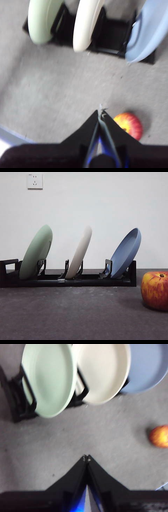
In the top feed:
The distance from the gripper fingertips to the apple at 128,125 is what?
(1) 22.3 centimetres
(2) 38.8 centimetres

1

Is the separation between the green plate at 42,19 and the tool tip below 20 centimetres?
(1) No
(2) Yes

1

